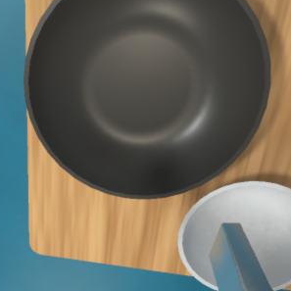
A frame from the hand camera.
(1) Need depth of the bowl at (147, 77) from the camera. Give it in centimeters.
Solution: ~24.0 centimeters
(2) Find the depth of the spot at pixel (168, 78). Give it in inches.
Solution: ~9.5 inches
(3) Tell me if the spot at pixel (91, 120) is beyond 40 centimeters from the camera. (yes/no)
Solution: no
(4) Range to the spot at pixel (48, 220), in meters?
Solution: ~0.284 meters
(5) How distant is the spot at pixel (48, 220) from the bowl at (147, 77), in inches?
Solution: ~5.3 inches
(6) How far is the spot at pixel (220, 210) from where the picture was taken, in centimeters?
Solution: ~27.3 centimeters
